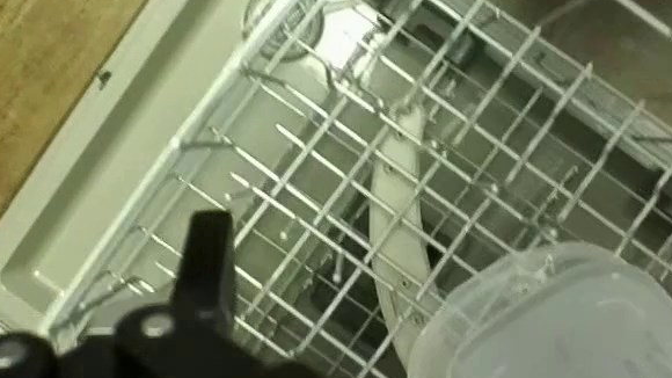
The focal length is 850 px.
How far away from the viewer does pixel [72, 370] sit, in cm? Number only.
11.5

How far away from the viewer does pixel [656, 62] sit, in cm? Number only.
103.8

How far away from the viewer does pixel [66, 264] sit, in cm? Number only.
93.6

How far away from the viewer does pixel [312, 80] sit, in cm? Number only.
89.6

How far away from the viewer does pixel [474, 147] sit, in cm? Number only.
60.3

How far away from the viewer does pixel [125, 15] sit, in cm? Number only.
108.0

